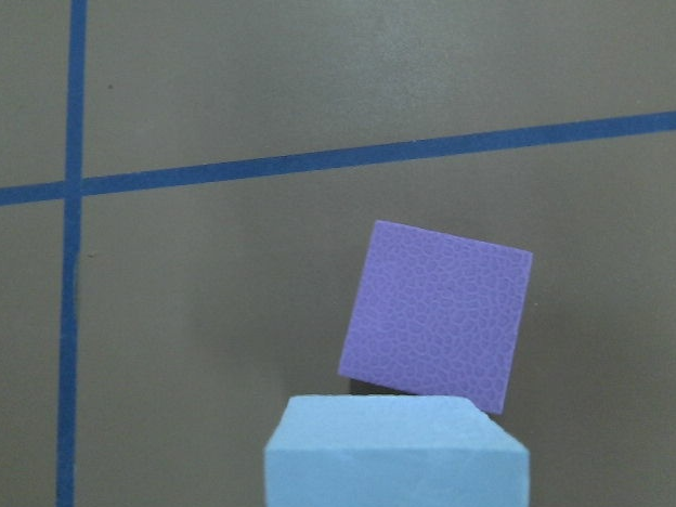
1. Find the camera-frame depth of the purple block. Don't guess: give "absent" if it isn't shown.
186 mm.
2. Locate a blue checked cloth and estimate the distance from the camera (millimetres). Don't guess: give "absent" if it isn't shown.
absent
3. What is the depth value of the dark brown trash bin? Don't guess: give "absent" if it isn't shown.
absent
